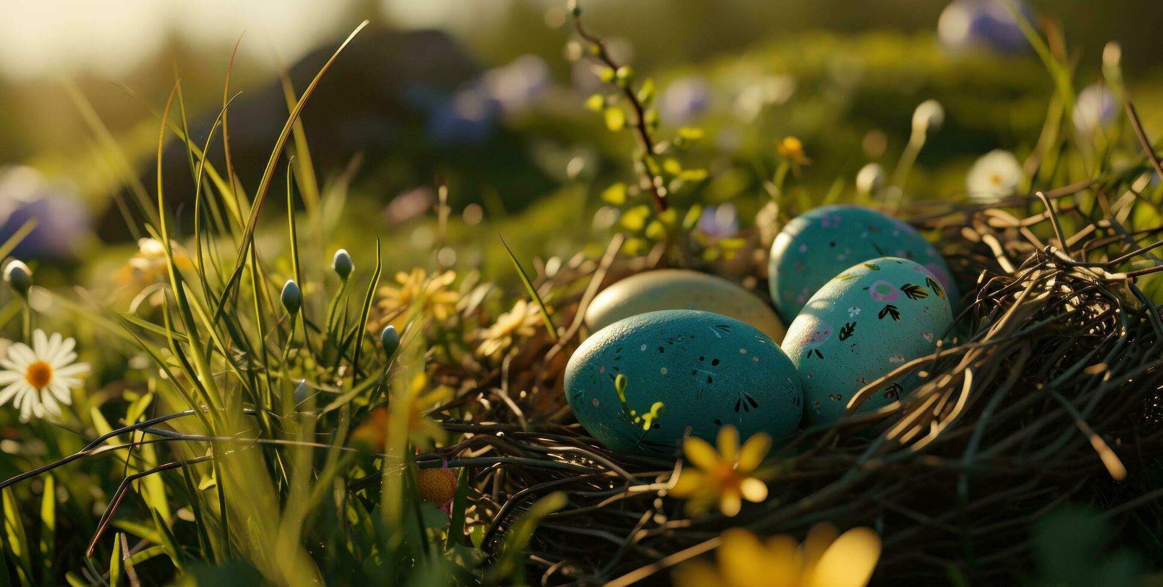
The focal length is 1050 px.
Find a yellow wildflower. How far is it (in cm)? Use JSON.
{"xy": [722, 472], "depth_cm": 19.9}
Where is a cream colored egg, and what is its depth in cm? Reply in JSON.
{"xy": [680, 299], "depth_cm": 31.3}
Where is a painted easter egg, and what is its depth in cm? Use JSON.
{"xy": [679, 383], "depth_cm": 25.9}
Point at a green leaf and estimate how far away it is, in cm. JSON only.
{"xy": [533, 293], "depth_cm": 27.6}
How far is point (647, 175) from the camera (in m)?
0.351
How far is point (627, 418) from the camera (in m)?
0.258
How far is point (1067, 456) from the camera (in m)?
0.219
